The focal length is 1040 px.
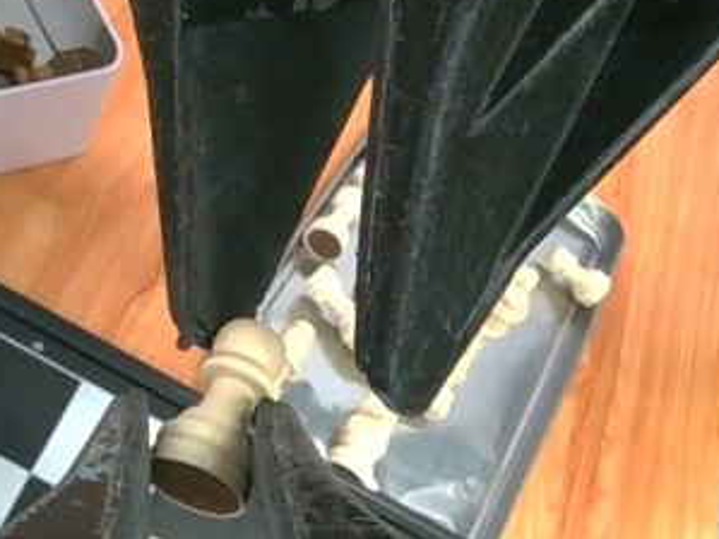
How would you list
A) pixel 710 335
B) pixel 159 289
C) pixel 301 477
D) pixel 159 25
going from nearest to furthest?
pixel 301 477 → pixel 159 25 → pixel 159 289 → pixel 710 335

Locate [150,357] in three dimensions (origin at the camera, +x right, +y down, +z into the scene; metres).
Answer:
(-0.074, 0.031, 0.360)

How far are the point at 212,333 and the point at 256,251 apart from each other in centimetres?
1.5

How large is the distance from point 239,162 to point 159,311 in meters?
0.23

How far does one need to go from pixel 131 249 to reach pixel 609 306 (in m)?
0.22

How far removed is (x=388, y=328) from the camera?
13.1 cm

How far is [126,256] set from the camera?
0.38 metres

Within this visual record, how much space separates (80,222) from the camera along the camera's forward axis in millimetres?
374

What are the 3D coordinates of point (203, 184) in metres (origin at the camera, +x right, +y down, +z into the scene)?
(-0.023, -0.012, 0.147)

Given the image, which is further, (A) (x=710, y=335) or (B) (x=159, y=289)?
(A) (x=710, y=335)

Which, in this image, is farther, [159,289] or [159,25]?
[159,289]

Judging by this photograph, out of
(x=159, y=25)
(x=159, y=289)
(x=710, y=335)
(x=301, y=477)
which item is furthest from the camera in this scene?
(x=710, y=335)

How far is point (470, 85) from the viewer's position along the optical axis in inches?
4.98

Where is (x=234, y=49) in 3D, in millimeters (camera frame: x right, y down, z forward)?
(-18, -31, 149)

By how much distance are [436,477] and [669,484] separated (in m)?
0.11

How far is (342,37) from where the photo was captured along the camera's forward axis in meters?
0.17

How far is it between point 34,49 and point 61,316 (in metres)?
0.13

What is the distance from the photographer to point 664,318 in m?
0.49

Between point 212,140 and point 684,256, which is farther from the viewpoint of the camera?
point 684,256

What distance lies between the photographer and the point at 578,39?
0.489 ft

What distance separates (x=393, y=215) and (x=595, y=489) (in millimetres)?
317

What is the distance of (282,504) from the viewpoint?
0.10m

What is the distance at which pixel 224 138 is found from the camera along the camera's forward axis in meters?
0.15
